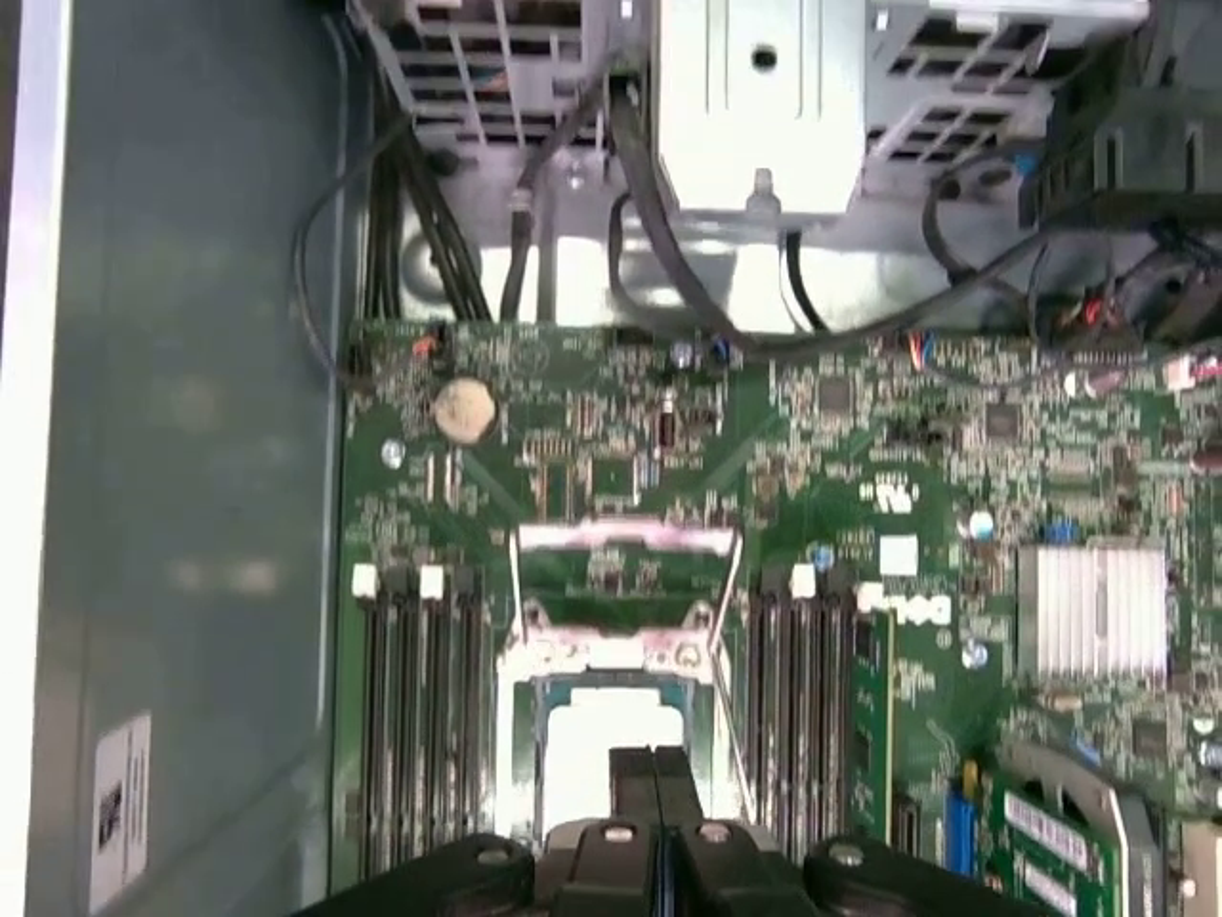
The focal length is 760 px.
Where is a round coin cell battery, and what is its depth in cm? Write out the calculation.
Pixel: (463, 405)
Endpoints: (444, 433), (484, 382)
Size in pixels = sqrt((484 - 444)^2 + (433 - 382)^2) = 65 px
Actual size ≈ 2.1 cm
Depth = focal length * actual size / size in pixels = 760 * 2.1 / 65 = 24.6 cm
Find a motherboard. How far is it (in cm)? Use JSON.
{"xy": [575, 446], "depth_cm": 25.1}
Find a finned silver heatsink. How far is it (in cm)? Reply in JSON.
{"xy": [1093, 612], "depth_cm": 24.5}
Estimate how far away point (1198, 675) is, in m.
0.254
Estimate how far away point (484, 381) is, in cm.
25.0
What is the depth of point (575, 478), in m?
0.250
